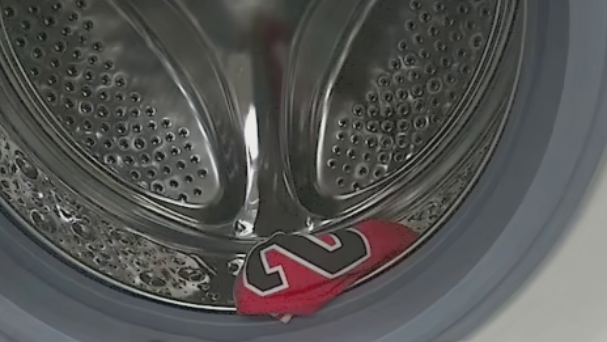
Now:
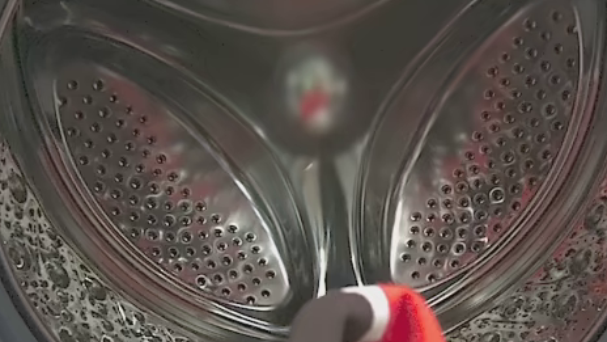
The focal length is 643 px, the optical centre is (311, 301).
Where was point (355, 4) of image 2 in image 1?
out of view
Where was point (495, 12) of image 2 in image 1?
out of view
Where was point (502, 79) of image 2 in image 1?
out of view
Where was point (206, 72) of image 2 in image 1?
out of view
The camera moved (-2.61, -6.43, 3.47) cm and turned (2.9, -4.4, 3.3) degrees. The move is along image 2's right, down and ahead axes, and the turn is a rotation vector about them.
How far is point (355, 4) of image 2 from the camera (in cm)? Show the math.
In image 1: out of view, so can't triangulate
Depth ≈ 46.1 cm
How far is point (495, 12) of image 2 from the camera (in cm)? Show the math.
In image 1: out of view, so can't triangulate
Depth ≈ 47.8 cm
